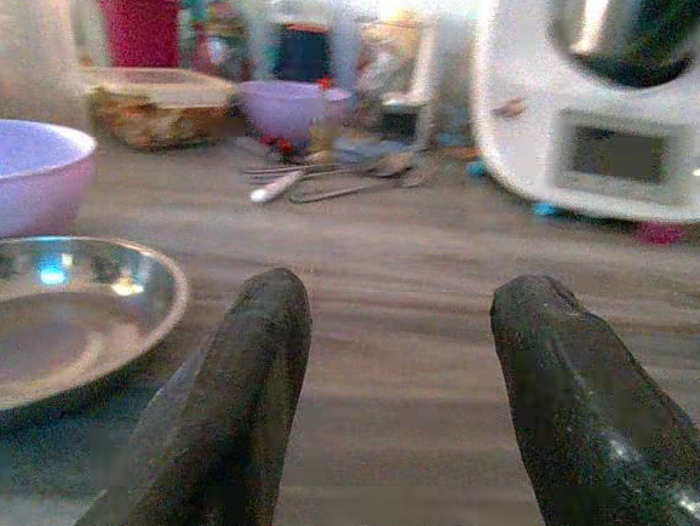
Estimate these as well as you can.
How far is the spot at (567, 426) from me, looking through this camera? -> Maybe 6.5 cm.
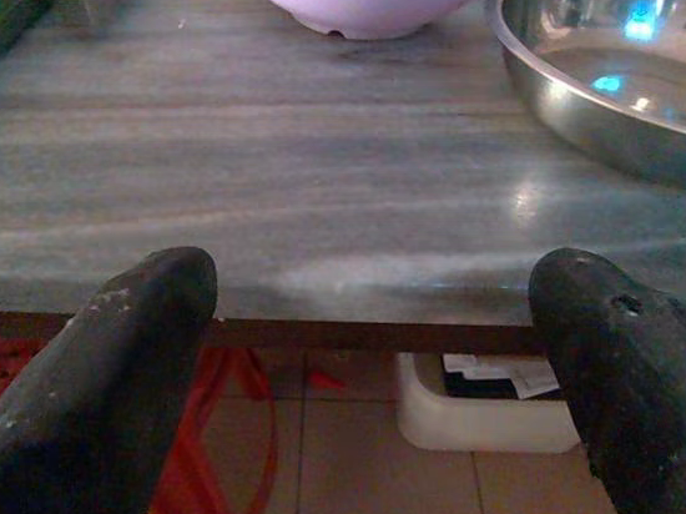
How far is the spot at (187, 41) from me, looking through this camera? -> Maybe 20.9 cm.
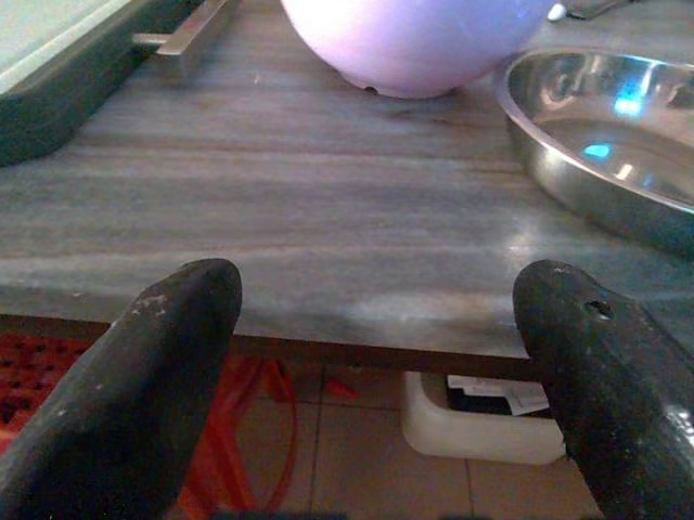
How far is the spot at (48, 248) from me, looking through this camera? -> Maybe 13.7 cm.
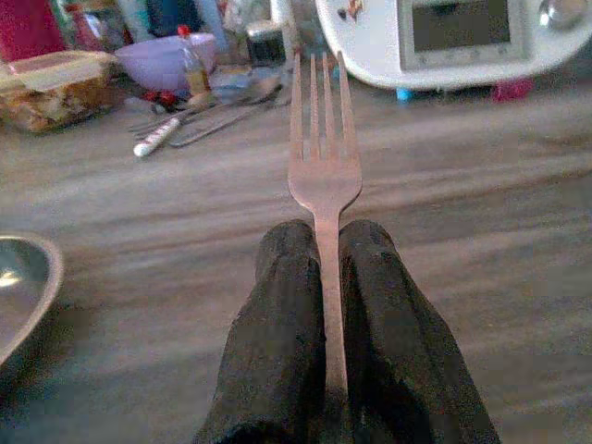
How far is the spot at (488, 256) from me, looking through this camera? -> Maybe 18.9 cm.
